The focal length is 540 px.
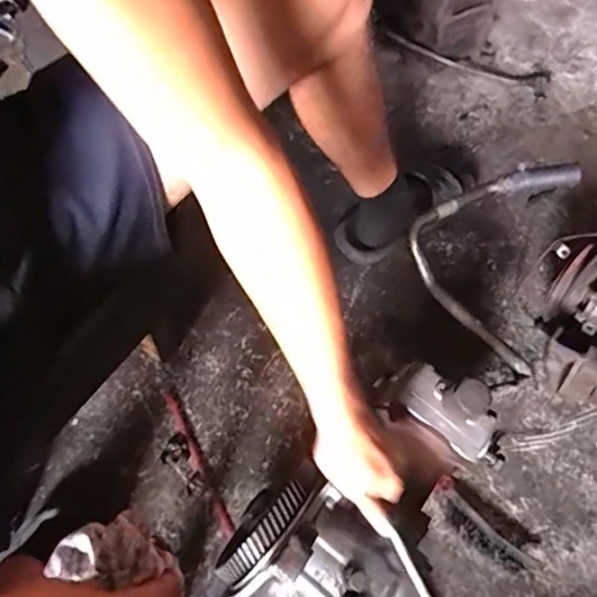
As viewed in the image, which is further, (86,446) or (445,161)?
(445,161)

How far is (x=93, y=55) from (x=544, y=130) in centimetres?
101.2

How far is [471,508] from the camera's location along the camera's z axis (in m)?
0.698

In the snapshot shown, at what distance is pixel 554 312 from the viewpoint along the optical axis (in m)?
0.774

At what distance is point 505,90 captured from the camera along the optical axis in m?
1.108

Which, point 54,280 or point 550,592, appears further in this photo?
point 550,592

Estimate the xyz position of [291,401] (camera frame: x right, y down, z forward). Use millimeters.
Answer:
(-10, 149, 773)

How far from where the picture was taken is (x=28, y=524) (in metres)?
0.654

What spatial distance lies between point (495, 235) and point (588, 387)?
325mm

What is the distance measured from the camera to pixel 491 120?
1.073 m

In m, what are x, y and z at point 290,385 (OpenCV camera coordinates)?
(-0.012, 0.128, 0.784)

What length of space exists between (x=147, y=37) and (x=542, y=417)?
728 mm

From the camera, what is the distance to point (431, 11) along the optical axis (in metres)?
1.039

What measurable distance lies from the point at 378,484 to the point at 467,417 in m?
0.182

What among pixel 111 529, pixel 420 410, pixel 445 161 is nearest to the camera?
pixel 111 529

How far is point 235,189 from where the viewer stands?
36.8 centimetres

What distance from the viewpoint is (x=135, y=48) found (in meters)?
0.273

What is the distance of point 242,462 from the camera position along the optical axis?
729 millimetres

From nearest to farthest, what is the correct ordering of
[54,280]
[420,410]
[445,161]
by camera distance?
[54,280], [420,410], [445,161]

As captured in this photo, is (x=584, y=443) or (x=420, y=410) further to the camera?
(x=584, y=443)

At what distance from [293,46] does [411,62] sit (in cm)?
70.6

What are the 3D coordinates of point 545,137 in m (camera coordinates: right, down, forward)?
(0.485, -0.316, 1.064)

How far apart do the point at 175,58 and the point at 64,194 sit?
228mm
